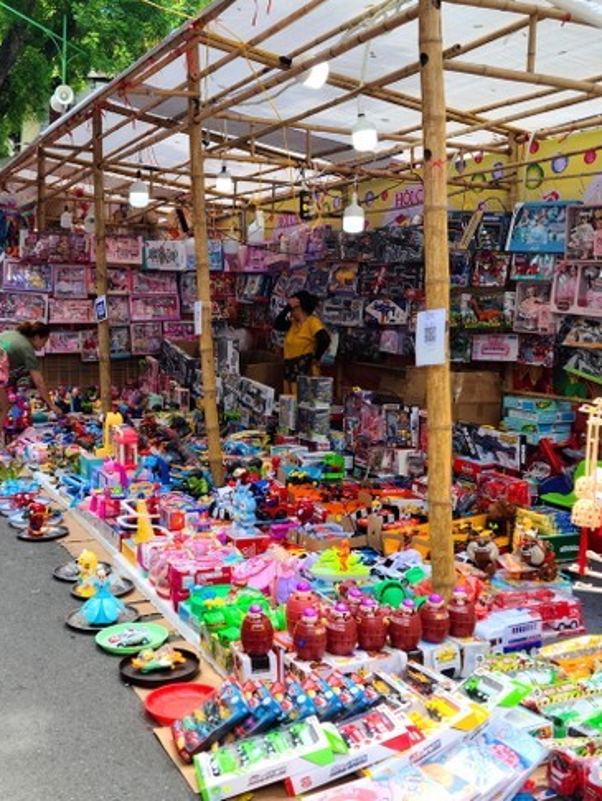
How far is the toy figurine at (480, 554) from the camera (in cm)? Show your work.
Endpoints: (487, 529), (487, 574)
Physical size: about 26.8 cm
Size in the image = 574 - 529 = 45 px
Focal length: about 800 px
Distance from the camera = focal length * physical size / size in the image = 800 * 26.8 / 45 = 476.4 cm
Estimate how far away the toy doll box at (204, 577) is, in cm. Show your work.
Endpoints: (167, 581), (232, 581)
Physical size: about 34.3 cm
Size in the image = 232 - 167 = 65 px
Distance from the camera = focal length * physical size / size in the image = 800 * 34.3 / 65 = 422.2 cm
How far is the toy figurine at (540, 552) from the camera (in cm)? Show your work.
Endpoints: (532, 529), (543, 582)
Physical size: about 31.5 cm
Size in the image = sqrt((543 - 532)^2 + (582 - 529)^2) = 54 px
Distance from the camera = focal length * physical size / size in the image = 800 * 31.5 / 54 = 466.7 cm
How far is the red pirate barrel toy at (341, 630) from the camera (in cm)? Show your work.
Endpoints: (341, 603), (341, 656)
Physical size: about 22.4 cm
Size in the image = 656 - 603 = 53 px
Distance from the camera = focal length * physical size / size in the image = 800 * 22.4 / 53 = 338.1 cm
